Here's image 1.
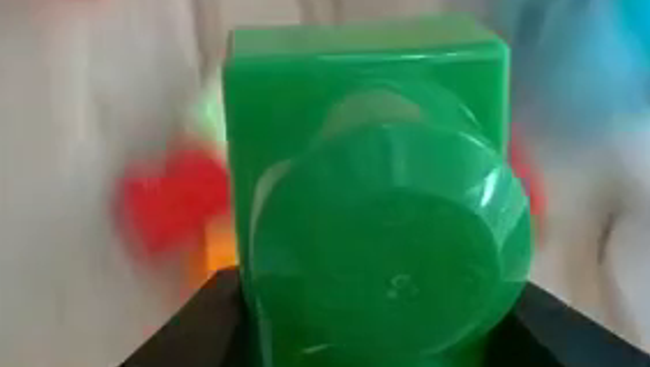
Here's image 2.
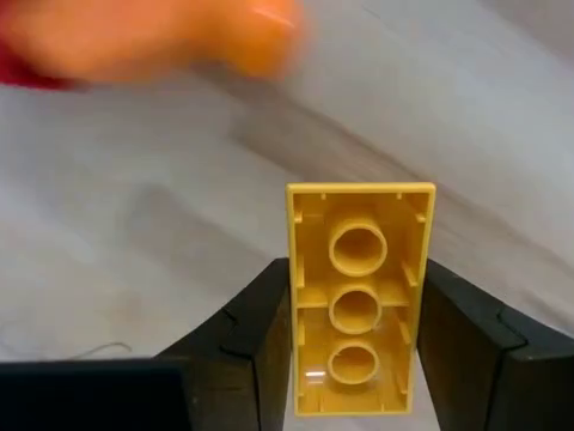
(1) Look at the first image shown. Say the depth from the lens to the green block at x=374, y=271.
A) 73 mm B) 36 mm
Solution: A)
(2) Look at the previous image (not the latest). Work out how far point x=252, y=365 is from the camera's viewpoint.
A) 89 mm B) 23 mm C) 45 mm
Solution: A)
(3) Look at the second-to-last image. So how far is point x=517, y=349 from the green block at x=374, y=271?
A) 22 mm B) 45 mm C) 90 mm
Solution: A)
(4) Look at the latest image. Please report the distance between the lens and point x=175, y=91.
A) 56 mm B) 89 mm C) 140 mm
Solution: C)
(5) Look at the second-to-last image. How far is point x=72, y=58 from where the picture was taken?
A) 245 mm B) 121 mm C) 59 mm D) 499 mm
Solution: A)
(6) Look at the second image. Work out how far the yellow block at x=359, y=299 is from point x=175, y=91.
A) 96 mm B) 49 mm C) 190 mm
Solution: A)
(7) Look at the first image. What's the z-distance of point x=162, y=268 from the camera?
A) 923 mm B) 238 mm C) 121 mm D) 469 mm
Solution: B)
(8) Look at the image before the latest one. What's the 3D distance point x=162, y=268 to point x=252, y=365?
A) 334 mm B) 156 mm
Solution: B)
